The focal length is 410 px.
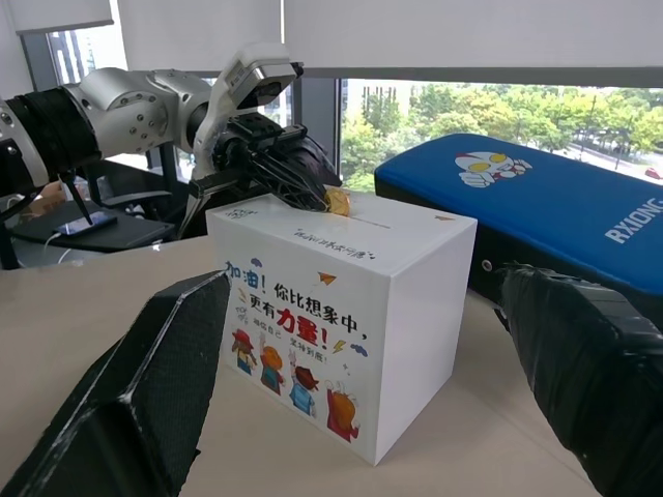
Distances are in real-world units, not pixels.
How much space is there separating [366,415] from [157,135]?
268 millimetres

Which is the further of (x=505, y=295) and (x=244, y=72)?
(x=244, y=72)

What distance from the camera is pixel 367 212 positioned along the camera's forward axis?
294 mm

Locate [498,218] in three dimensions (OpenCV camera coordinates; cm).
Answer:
(16.7, -2.8, 39.0)

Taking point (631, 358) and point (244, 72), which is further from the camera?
point (244, 72)

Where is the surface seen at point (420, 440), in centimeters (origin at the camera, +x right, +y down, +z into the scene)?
(6.7, 13.3, 28.2)

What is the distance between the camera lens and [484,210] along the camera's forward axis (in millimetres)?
403

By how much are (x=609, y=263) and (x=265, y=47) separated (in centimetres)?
30.6

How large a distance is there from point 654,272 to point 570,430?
303 millimetres

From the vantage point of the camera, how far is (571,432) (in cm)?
7.4

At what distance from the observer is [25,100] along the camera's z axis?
285mm

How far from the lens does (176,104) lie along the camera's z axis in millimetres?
330

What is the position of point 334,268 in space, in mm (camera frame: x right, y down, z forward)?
(6, 11, 233)

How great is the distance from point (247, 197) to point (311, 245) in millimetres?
102

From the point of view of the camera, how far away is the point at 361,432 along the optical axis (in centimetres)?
25.7

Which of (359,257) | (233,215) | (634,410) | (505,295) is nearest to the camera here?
(634,410)

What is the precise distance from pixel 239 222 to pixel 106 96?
0.14 meters

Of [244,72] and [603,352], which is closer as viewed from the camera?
[603,352]

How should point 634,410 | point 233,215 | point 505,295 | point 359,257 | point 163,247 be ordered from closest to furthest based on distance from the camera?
point 634,410 < point 505,295 < point 359,257 < point 233,215 < point 163,247

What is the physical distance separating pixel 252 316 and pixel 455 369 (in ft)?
0.57

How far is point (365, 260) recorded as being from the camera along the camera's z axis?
22.6cm

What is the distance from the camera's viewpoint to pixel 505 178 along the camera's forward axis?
43.5 cm

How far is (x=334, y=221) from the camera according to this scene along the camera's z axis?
0.28m
